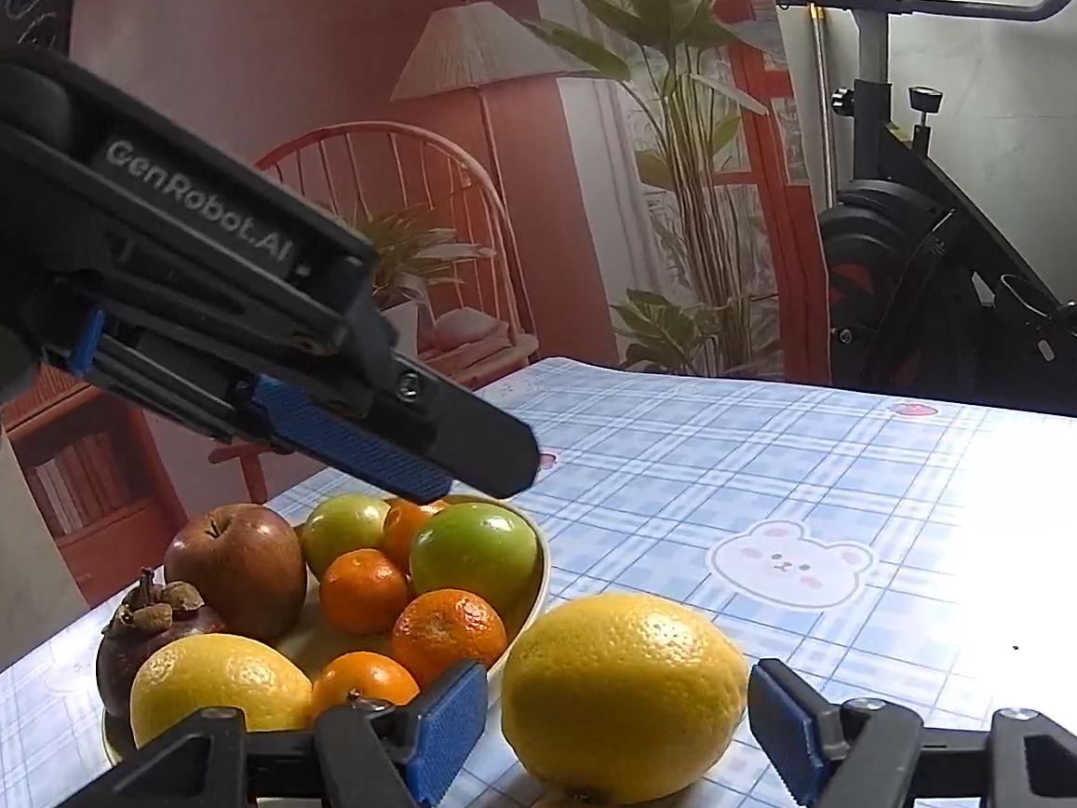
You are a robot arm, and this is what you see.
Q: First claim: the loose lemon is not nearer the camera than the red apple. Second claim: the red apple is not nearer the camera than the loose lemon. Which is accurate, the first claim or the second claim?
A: The second claim
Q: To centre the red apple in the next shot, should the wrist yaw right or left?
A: Left
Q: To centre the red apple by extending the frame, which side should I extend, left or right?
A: Left
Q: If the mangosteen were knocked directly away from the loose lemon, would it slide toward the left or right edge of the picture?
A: Left
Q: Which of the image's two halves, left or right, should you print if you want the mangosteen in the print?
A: Left
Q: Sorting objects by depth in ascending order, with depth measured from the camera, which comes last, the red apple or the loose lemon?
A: The red apple
